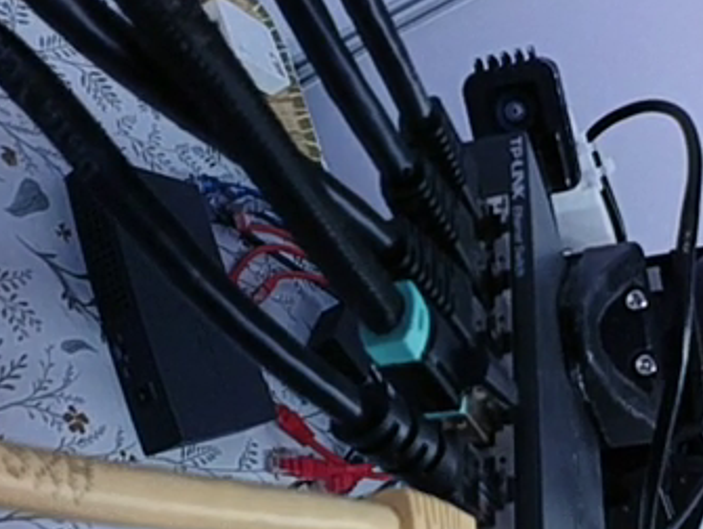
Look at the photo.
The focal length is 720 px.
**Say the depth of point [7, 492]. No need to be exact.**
Depth: 0.05 meters.

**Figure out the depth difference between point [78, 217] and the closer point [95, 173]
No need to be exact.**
Depth difference is 0.30 meters.

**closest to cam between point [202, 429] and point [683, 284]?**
That's point [683, 284].

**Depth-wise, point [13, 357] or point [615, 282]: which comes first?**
Should be point [615, 282].

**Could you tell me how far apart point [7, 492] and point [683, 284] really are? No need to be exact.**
Best guess: 0.22 meters.

